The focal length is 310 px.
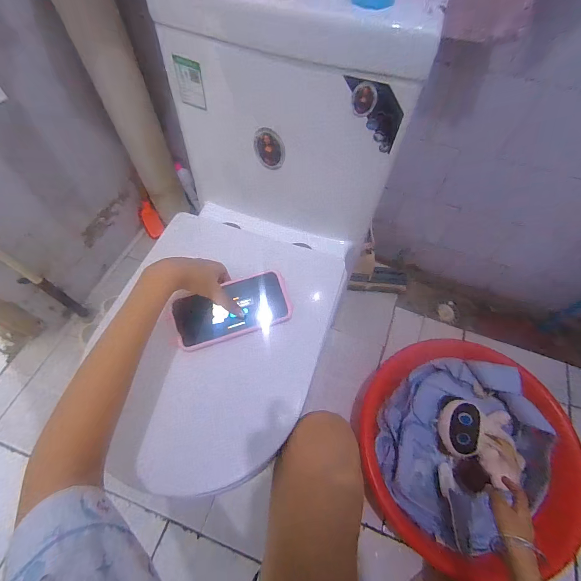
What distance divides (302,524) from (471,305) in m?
0.92

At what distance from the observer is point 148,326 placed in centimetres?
35.1

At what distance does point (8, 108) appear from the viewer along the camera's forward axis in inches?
26.84

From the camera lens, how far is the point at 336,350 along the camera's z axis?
3.079ft

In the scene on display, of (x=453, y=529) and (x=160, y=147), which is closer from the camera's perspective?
(x=453, y=529)

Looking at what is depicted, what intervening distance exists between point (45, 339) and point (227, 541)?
777mm

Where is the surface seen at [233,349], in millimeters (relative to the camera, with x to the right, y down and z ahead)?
(-85, 88, 461)

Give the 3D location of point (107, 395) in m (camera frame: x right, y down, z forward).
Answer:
(-0.183, 0.106, 0.309)

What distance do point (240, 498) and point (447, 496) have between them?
487 mm

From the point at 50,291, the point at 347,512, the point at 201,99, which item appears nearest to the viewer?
the point at 347,512

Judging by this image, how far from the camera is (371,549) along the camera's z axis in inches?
29.86

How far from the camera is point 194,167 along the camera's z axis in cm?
65.4

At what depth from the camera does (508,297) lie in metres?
0.99

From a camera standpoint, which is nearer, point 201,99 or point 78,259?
point 201,99

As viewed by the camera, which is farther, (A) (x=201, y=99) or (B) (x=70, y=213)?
(B) (x=70, y=213)

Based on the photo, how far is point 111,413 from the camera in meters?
0.31

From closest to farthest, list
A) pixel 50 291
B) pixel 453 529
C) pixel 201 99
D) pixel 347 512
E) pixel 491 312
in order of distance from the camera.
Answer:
1. pixel 347 512
2. pixel 201 99
3. pixel 453 529
4. pixel 50 291
5. pixel 491 312

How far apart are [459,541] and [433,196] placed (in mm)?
819

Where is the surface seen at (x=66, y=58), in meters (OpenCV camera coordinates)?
(-0.528, -0.547, 0.759)

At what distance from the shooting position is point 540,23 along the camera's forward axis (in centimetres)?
50.6

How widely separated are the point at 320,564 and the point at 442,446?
488 mm

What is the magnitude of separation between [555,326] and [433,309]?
1.242 feet

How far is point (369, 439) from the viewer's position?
0.70m
